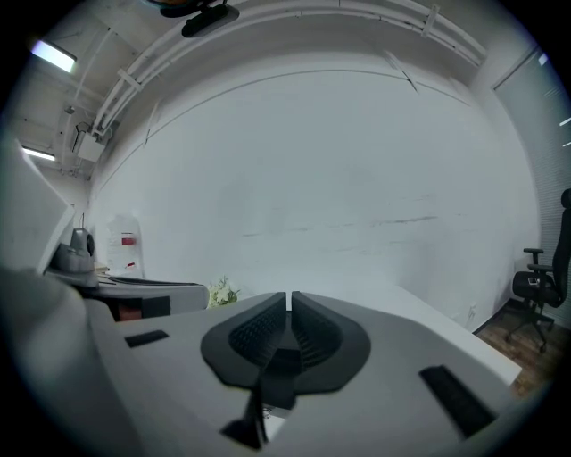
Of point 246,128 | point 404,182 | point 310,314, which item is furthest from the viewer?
point 246,128

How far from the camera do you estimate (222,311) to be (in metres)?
0.070

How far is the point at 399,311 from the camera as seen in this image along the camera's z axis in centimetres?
31.8

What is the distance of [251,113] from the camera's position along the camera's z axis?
62.2 cm

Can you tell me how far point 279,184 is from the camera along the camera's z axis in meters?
0.583

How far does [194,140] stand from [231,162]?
16.23 inches

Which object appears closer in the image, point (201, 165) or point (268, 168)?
point (268, 168)

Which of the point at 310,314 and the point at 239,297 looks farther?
the point at 239,297

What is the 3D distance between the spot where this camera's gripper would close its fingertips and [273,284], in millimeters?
516

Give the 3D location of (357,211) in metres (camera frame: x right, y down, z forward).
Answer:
(0.289, -0.068, 0.521)

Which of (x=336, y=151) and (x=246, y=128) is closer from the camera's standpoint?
(x=336, y=151)

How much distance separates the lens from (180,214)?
692 millimetres

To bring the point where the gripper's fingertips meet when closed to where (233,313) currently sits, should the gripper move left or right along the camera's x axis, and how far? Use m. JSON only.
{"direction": "left", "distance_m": 0.025}

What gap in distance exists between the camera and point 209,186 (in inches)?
25.71

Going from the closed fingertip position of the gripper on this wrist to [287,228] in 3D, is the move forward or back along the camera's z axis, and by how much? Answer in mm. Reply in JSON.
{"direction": "forward", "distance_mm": 466}

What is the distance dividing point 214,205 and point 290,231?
0.417m

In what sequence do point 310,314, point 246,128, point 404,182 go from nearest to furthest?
point 310,314 → point 404,182 → point 246,128

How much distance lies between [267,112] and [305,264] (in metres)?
0.820

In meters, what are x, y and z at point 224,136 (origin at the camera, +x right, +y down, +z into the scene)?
(-0.364, -0.533, 0.647)

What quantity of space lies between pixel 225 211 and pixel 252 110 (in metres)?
0.613

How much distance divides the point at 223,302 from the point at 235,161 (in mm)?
655

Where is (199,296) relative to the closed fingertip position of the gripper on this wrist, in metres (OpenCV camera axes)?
(-0.080, 0.014, 0.004)

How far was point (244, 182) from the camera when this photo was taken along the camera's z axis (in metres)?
0.614

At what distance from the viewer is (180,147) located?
71.8 cm

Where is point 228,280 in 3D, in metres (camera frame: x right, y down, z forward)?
(-0.257, 0.229, 0.541)

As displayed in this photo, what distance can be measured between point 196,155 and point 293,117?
24.21 inches

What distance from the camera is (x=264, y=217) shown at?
0.592m
